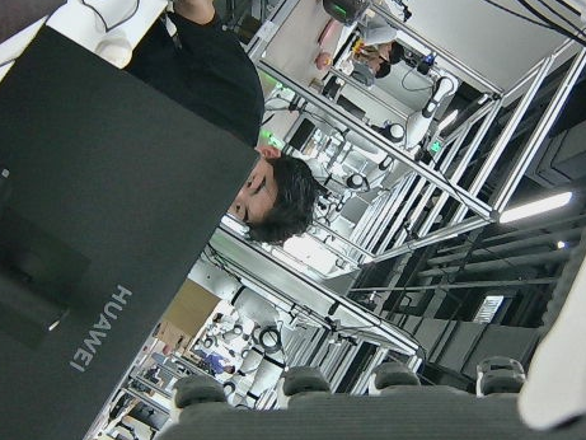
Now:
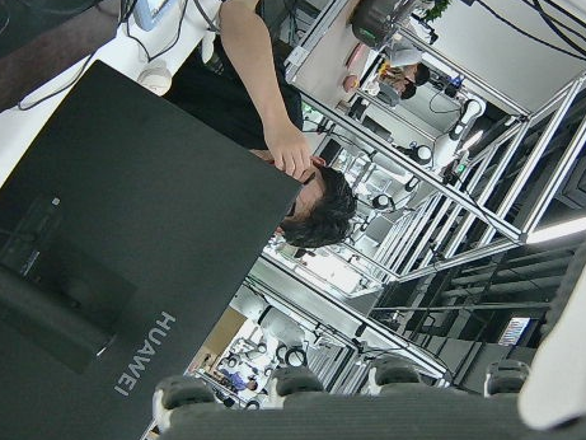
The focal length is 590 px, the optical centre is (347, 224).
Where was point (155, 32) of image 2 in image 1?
[112, 0]
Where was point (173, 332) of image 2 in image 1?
[129, 306]
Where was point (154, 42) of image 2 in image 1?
[111, 11]
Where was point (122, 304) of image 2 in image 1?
[76, 278]
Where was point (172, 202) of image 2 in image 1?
[126, 173]
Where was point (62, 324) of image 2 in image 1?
[12, 298]
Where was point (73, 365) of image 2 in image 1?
[26, 341]
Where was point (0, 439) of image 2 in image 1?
out of view
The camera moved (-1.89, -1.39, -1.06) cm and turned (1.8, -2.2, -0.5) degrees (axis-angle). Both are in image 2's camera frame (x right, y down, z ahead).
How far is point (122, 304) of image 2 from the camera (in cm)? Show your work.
In image 1: (76, 278)
Lens distortion: small
Corrected for the turn = (76, 278) rotated by (-1.8, 2.2, 0.5) degrees = (102, 293)
Shift in x = 102 − 122 = -20 px
Pixels from centre = 102 − 347 = -245 px
Depth = (focal length × move right − pixels from centre × move ahead) ÷ shift = (590 × (-1.89) − (-245) × (-1.06)) ÷ (-20) = (-1115.1 − 259.7) ÷ (-20) = -1374.8 ÷ (-20) = 68.7 cm
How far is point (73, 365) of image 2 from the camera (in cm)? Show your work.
In image 1: (26, 341)
Lens distortion: small
Corrected for the turn = (26, 341) rotated by (-1.8, 2.2, 0.5) degrees = (52, 355)
Shift in x = 52 − 73 = -21 px
Pixels from centre = 52 − 347 = -295 px
Depth = (focal length × move right − pixels from centre × move ahead) ÷ shift = (590 × (-1.89) − (-295) × (-1.06)) ÷ (-21) = (-1115.1 − 312.7) ÷ (-21) = -1427.8 ÷ (-21) = 68.0 cm
